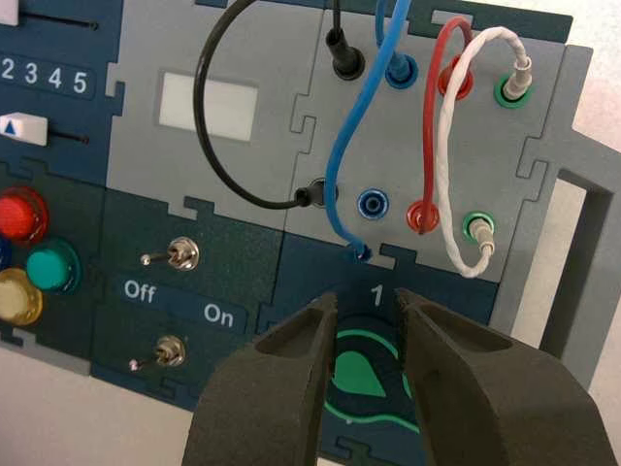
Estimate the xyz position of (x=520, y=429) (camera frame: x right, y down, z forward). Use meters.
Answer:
(0.036, 0.033, 0.067)

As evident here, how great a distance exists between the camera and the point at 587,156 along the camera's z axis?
15.4 cm

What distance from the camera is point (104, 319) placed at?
23.4 centimetres

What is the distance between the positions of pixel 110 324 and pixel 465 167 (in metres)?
0.201

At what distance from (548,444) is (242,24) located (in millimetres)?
191

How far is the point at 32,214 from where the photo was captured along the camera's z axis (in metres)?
0.231

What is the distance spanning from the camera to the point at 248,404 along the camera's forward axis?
0.072 m

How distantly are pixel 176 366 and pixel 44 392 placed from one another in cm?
22.6

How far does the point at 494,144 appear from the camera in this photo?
16.4 cm

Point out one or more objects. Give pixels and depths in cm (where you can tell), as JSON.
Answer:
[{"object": "green knob", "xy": [356, 374], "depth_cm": 17.3}, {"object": "grey handle", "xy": [603, 243], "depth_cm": 15.7}, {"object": "blue wire", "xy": [352, 127]}, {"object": "empty blue socket", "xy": [373, 202], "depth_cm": 18.0}]

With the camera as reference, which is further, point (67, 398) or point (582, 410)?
point (67, 398)

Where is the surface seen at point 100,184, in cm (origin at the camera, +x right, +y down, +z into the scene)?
(-10.8, -2.5, 22.2)

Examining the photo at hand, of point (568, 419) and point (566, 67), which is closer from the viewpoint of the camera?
point (568, 419)

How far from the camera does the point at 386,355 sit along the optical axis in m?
0.169

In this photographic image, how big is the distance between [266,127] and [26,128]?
4.80 inches

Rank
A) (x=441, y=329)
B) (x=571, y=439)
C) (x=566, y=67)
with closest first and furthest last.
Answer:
(x=571, y=439) < (x=441, y=329) < (x=566, y=67)

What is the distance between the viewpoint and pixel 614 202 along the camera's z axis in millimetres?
153

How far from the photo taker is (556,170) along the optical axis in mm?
158
